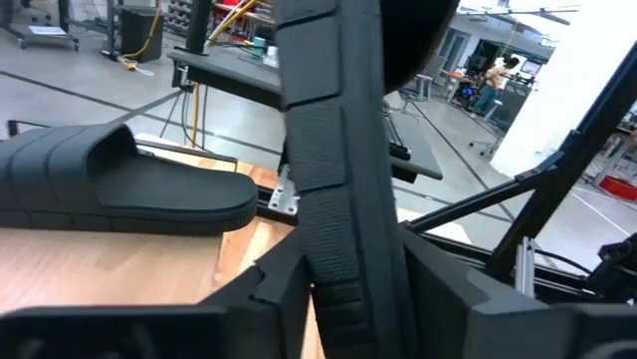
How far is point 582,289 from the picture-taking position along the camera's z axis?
25.09 inches

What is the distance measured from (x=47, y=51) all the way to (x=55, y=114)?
5.394 ft

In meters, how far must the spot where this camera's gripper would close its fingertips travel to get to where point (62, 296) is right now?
0.196

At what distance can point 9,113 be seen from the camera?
2.329 m

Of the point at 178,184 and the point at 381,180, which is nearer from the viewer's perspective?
the point at 381,180

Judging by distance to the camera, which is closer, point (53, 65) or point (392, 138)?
point (392, 138)

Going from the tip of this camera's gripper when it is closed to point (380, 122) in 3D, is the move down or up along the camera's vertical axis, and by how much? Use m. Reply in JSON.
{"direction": "up", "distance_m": 0.034}

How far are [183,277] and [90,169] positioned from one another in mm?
101

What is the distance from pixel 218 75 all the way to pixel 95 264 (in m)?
0.721

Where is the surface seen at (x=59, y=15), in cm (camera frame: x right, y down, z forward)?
(-317.2, -202.5, 385.8)

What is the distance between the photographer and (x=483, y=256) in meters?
0.633

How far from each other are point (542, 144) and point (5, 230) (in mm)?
4233

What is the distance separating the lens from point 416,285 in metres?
0.080

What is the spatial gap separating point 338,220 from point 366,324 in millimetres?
28

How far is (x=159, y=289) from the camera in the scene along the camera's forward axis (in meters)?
0.220

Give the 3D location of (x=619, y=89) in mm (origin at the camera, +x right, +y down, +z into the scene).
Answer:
(385, -121, 413)

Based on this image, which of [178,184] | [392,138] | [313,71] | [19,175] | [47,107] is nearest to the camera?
[313,71]

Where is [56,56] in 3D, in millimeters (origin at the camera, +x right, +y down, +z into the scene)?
(-2887, -1378, 3468)

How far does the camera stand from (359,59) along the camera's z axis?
75mm

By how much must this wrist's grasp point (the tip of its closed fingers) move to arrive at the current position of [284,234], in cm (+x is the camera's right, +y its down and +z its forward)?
(-7.3, 6.8, 43.3)

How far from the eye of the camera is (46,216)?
22.4 cm

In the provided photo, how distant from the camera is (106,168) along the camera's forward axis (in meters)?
0.251

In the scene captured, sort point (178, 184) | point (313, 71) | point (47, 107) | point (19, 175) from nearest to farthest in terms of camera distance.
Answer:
point (313, 71)
point (19, 175)
point (178, 184)
point (47, 107)

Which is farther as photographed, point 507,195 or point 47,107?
point 47,107

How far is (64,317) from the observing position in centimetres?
3.4

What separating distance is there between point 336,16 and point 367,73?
1.5cm

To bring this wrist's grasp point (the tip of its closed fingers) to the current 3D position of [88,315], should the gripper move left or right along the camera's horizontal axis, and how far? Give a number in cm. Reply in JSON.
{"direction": "left", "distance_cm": 3.5}
